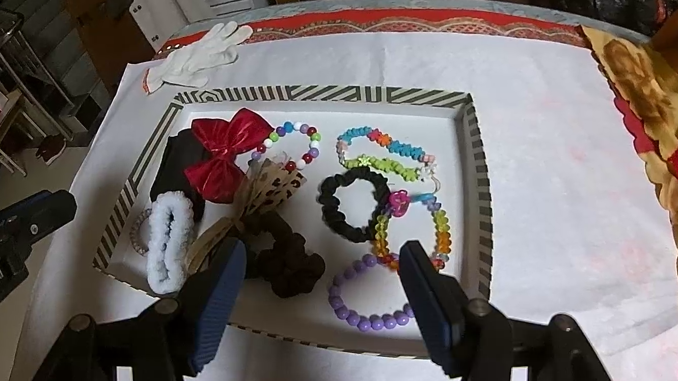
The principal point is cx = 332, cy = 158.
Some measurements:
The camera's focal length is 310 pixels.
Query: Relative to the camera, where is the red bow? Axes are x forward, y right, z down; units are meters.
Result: (0.275, -0.092, 0.010)
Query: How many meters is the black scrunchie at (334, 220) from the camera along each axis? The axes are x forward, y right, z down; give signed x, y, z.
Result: (0.251, 0.012, 0.045)
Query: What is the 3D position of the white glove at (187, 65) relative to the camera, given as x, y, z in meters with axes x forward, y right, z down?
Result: (0.433, -0.203, -0.152)
